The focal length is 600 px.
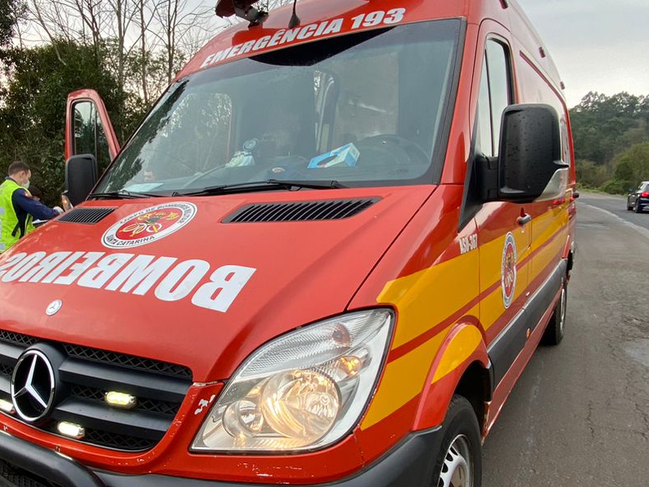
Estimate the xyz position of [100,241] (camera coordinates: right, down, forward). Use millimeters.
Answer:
(-862, -9, 2173)

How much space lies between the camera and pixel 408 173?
2281mm

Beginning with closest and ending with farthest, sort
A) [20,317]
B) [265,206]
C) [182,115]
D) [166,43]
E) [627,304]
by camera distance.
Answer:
[20,317], [265,206], [182,115], [627,304], [166,43]

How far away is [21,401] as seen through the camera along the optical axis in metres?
1.70

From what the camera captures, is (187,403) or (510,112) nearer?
(187,403)

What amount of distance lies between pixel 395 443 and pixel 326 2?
2.36 metres

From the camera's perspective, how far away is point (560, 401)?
4.41 meters

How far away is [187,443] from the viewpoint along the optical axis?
5.04 feet

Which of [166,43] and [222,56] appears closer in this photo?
[222,56]

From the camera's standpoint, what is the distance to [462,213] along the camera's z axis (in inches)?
89.9

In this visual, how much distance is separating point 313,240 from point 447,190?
1.94 ft

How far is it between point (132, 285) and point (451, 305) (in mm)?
1090

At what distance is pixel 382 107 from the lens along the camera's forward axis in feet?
8.43

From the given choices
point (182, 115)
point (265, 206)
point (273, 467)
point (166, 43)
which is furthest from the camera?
point (166, 43)

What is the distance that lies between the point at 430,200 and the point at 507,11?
190 cm

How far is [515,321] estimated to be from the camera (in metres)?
3.27

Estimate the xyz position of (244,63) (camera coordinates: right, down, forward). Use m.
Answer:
(-0.43, -0.92, 3.07)

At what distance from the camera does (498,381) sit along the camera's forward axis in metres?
2.81

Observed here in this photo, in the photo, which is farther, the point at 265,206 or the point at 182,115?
the point at 182,115

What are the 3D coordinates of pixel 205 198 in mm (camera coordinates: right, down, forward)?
(-494, -182, 2395)

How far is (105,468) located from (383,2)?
7.89 feet

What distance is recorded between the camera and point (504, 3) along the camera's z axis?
138 inches

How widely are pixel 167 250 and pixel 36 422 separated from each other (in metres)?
0.68
